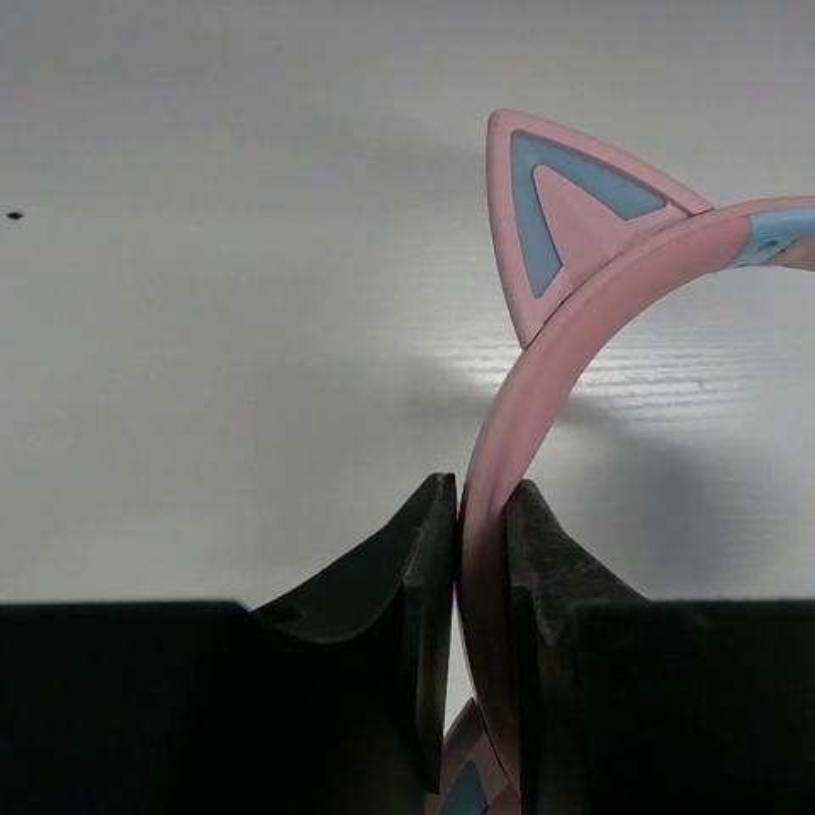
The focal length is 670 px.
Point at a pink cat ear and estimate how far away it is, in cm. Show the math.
Position in the image: (573, 202)
Edges: (496, 114), (607, 262)
Size in pixels = √((607 − 496)² + (262 − 114)²) = 185 px
Physical size ≈ 4.0 cm
Distance = focal length × physical size / size in pixels = 670 × 4.0 / 185 = 14.5 cm
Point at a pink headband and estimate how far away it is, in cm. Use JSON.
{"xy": [598, 233], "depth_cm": 13.8}
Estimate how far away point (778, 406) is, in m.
0.285
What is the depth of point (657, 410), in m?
0.275
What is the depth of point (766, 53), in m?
0.312
